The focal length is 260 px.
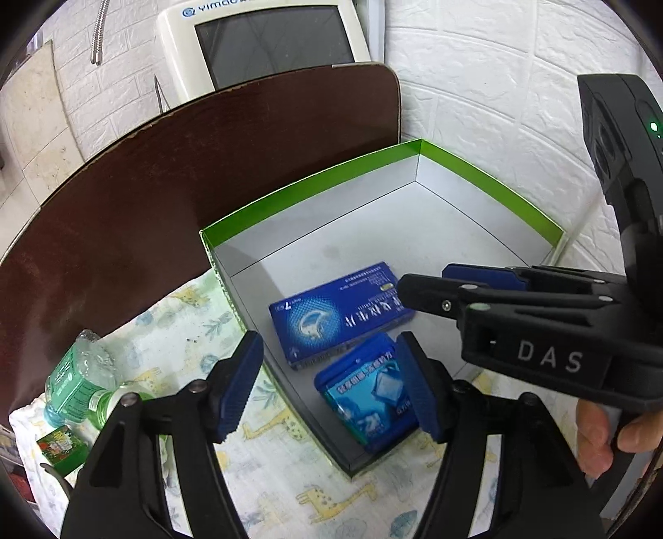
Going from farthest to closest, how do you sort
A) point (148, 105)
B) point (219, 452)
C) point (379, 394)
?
point (148, 105) → point (219, 452) → point (379, 394)

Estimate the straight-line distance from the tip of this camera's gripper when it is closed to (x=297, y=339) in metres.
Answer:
0.06

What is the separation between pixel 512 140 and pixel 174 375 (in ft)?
1.26

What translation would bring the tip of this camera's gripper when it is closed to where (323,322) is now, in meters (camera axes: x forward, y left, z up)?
(0.055, 0.006, -0.003)

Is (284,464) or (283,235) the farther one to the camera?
(283,235)

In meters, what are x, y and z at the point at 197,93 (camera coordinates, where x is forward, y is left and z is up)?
(0.151, 0.113, 0.148)

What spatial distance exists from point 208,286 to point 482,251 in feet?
0.94

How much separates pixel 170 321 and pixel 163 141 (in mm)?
165

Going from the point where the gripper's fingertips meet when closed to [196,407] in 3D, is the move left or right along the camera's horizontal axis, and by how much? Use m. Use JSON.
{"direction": "left", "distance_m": 0.043}

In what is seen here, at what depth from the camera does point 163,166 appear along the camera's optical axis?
144 mm

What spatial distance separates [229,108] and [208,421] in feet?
0.63

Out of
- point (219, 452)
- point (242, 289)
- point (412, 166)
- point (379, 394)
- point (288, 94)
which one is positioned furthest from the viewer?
point (412, 166)

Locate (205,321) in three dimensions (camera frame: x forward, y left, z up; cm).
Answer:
(21.2, 11.8, -4.7)

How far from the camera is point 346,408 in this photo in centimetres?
11.6

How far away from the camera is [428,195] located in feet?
0.99

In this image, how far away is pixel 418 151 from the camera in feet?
0.92

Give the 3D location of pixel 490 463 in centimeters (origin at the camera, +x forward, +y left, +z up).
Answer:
(12.0, -11.7, -14.3)

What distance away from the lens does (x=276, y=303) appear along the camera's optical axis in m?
0.20

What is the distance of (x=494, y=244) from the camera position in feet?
0.81

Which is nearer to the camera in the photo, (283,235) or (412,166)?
(283,235)

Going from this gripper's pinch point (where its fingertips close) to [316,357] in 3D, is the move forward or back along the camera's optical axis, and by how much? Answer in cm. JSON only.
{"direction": "forward", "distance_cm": 4.5}

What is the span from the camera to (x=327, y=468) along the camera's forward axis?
0.14m

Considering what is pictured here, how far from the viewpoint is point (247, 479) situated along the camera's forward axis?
0.13 m

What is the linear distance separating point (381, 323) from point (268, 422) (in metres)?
0.11

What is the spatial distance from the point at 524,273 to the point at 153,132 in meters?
0.26

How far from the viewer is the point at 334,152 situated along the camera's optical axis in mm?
233

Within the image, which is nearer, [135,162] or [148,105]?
[135,162]
